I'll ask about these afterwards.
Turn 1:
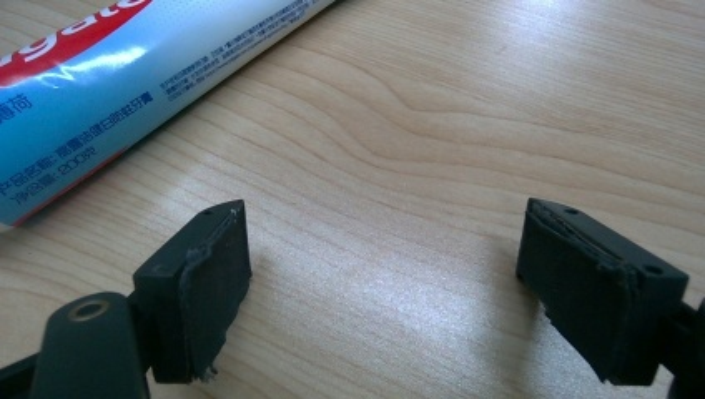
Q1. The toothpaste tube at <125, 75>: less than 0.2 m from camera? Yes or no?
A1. yes

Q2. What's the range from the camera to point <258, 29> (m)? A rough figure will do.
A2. 0.13 m

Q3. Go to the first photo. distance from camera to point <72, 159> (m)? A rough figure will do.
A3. 0.10 m

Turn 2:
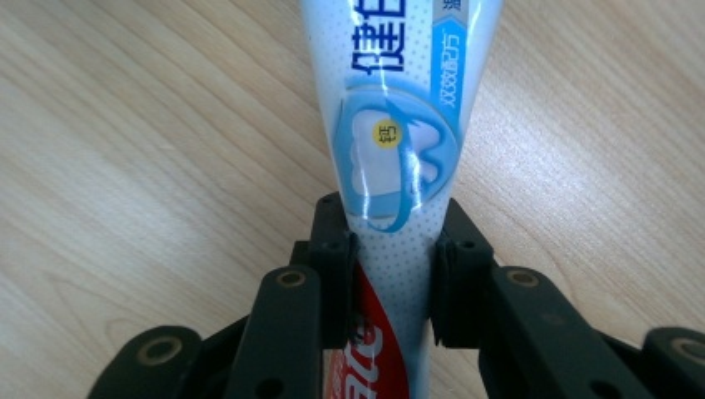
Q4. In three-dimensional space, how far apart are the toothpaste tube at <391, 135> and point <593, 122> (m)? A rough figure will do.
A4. 0.10 m

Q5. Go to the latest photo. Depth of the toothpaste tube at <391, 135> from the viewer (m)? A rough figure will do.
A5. 0.07 m

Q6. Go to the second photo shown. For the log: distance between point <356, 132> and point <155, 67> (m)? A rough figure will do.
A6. 0.10 m

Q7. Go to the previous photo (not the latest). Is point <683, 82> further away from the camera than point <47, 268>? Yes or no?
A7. yes

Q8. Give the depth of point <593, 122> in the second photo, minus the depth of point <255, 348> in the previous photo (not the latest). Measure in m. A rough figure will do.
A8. 0.03 m

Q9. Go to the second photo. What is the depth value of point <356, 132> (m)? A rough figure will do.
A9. 0.07 m

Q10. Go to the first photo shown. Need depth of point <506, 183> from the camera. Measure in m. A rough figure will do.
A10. 0.12 m

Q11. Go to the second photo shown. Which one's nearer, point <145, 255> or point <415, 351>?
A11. point <415, 351>

